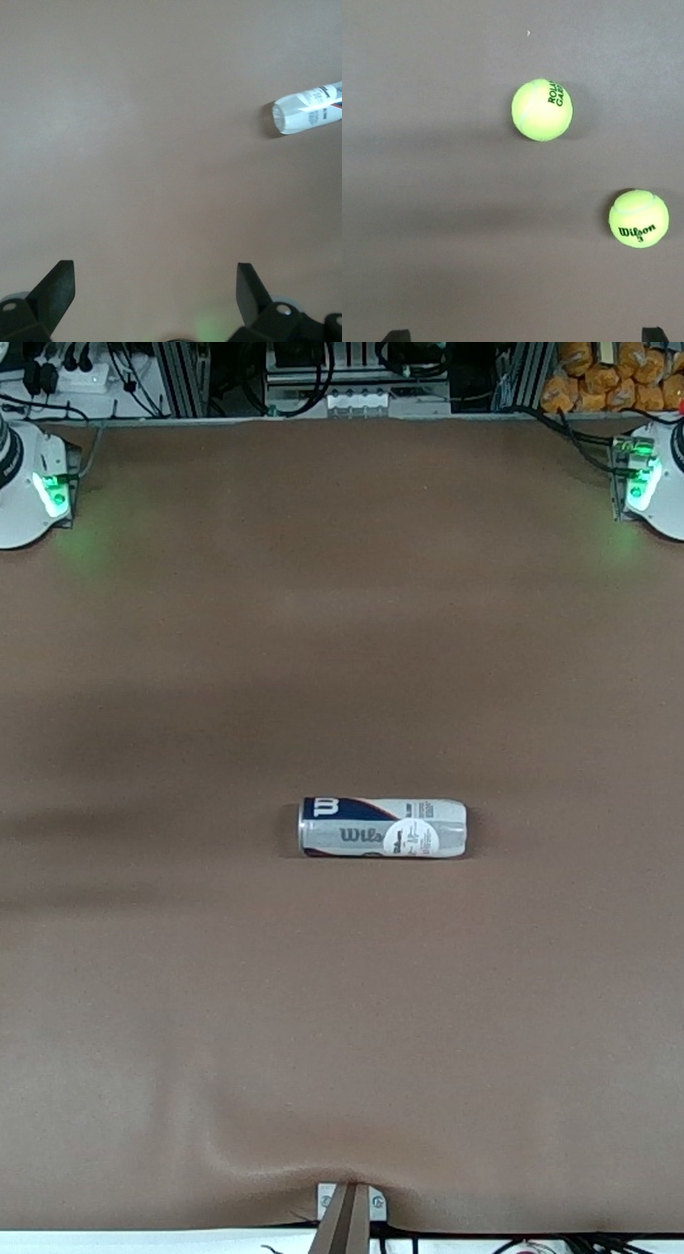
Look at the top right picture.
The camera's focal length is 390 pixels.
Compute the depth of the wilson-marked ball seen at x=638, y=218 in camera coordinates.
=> 43.1 centimetres
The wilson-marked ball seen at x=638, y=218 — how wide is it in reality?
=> 6.8 centimetres
